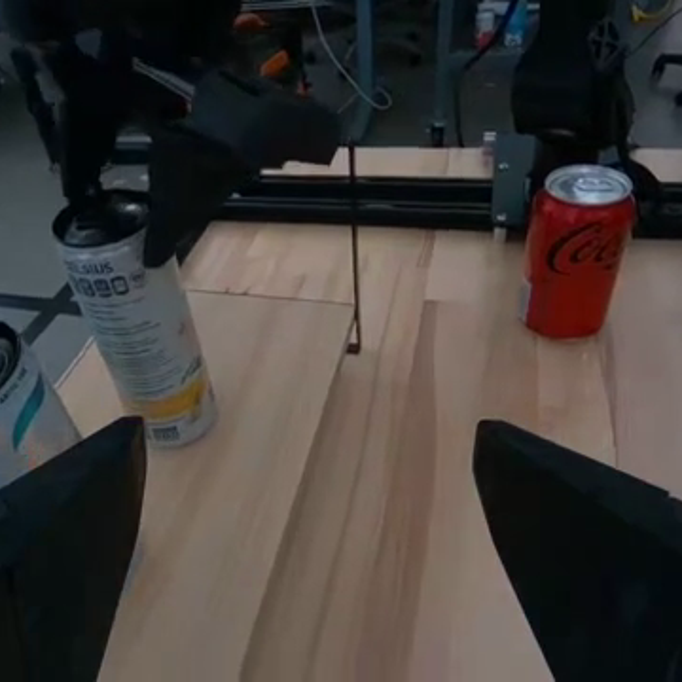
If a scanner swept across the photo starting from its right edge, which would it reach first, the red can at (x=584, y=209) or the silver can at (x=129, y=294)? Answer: The red can.
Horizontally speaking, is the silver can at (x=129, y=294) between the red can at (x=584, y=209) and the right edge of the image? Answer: No.
